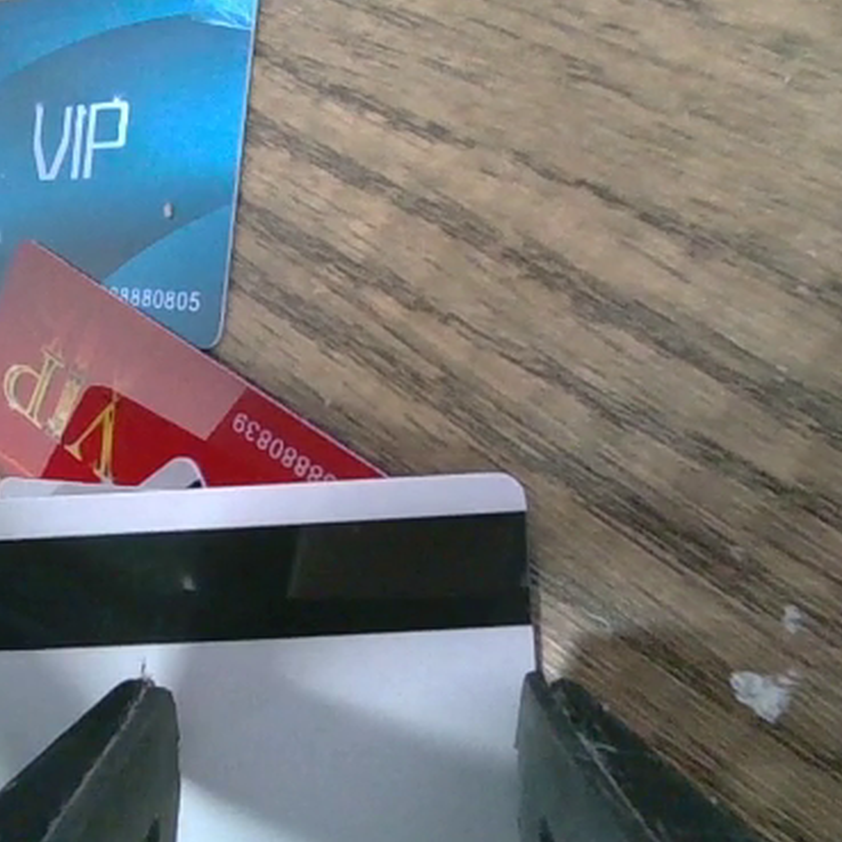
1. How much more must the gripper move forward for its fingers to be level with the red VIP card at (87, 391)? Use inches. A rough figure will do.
About 2 in.
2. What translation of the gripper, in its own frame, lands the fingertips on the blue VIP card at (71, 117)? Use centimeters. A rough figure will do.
4 cm to the left, 5 cm up, 7 cm forward.
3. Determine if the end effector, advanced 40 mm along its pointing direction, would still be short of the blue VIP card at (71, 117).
Yes.
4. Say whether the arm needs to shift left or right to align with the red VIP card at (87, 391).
Left.
